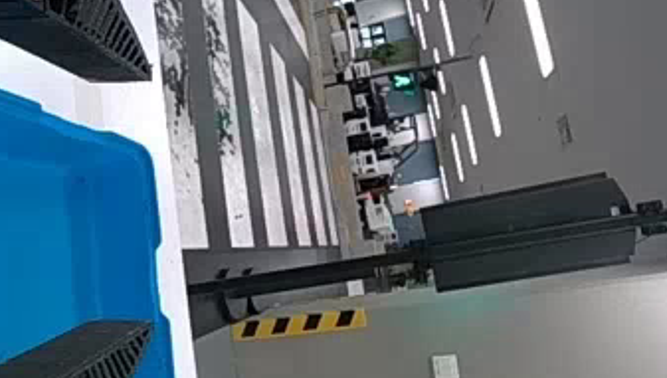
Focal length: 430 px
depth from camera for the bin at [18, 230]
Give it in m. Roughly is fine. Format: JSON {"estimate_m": 0.4}
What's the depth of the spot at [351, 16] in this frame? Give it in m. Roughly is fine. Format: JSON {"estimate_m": 7.3}
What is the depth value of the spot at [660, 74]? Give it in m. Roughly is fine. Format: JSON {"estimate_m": 2.8}
